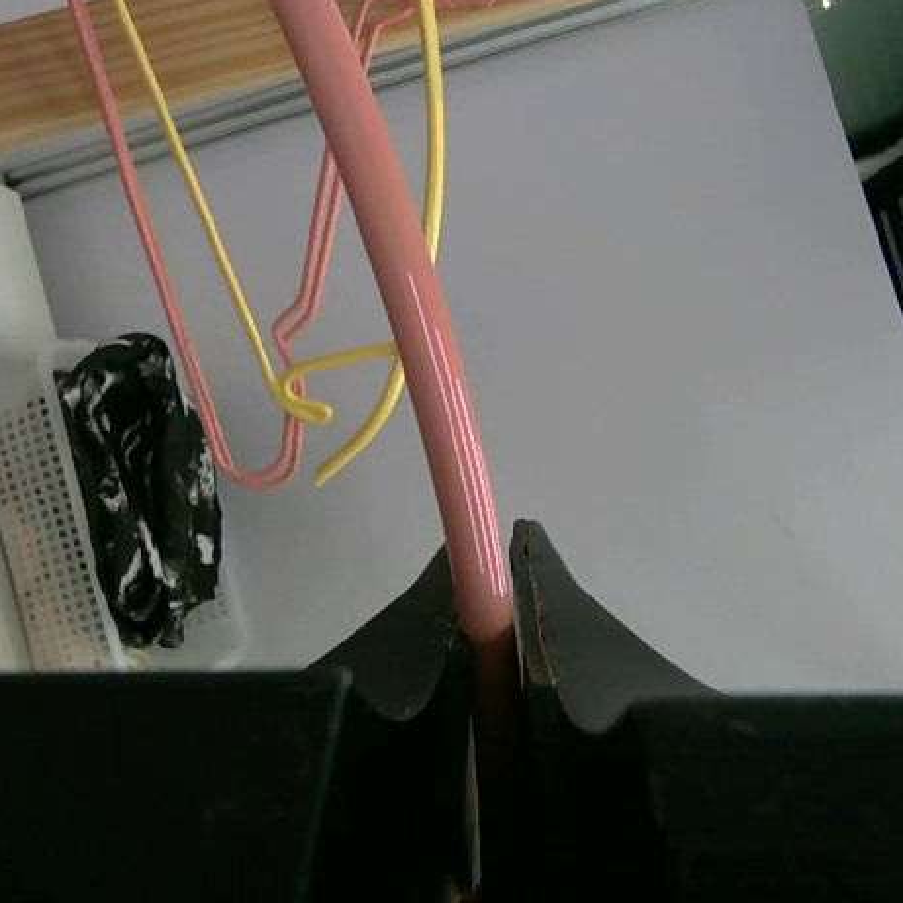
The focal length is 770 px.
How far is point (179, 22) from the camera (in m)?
0.32
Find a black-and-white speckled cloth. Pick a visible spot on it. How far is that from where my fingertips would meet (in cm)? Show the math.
Where the fingertips would meet: at (496, 532), depth ≈ 14.9 cm
Black-and-white speckled cloth: at (136, 431), depth ≈ 67.9 cm
Forward = object depth − fingertip depth = 67.9 − 14.9 = 53.0 cm
Right of the fingertips ≈ -31.8 cm
Down from the fingertips ≈ -2.1 cm
Straight-line distance = √(forward² + right² + down²) = √(53.0² + (-31.8)² + (-2.1)²) = 61.8 cm
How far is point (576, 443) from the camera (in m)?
0.86
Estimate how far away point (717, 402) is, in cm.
84.8
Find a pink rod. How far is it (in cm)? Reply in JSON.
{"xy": [484, 580], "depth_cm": 9.5}
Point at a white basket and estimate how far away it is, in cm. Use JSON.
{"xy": [22, 441], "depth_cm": 66.2}
